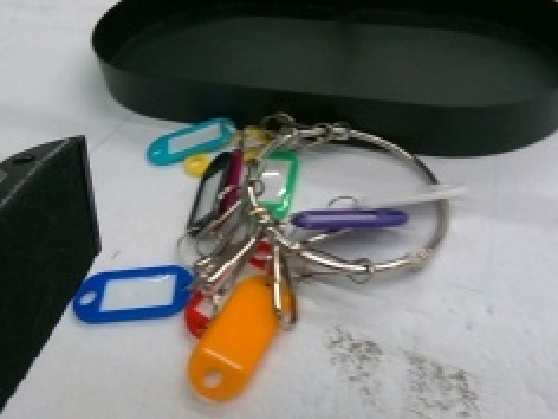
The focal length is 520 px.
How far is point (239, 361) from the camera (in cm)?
17.0
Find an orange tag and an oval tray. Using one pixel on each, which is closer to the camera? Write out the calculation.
Orange tag: pixel (230, 351), depth ≈ 17.1 cm
Oval tray: pixel (438, 60), depth ≈ 32.0 cm
Comparison: 17.1 < 32.0
Closer: orange tag
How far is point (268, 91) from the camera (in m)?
0.26
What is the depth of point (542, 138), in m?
0.25
